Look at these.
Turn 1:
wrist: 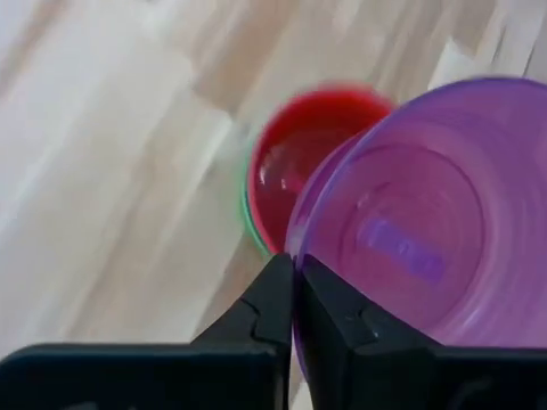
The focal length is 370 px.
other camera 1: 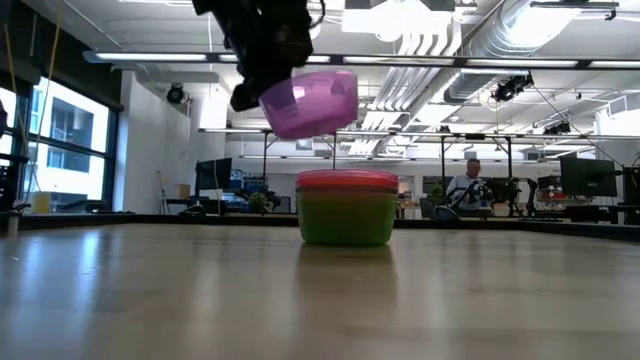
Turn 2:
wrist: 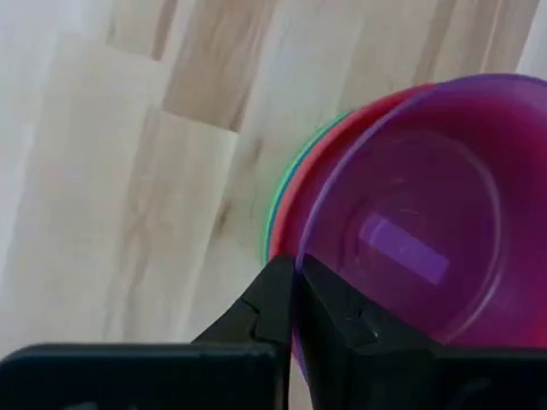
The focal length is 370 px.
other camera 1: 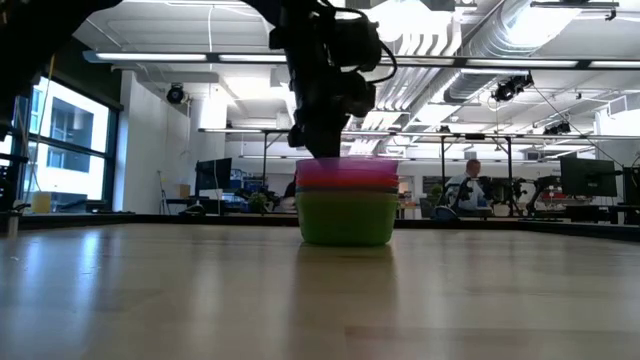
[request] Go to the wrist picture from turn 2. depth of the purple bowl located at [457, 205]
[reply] 6 in.
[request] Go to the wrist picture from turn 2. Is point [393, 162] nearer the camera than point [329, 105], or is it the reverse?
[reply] Point [393, 162].
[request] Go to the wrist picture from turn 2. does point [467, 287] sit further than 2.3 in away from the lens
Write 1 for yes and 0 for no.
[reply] 1
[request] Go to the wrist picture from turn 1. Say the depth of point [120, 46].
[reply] 10 in.
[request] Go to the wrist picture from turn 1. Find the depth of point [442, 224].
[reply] 5 in.
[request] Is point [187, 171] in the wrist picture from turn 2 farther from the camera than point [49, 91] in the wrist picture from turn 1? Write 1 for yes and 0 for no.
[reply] 0
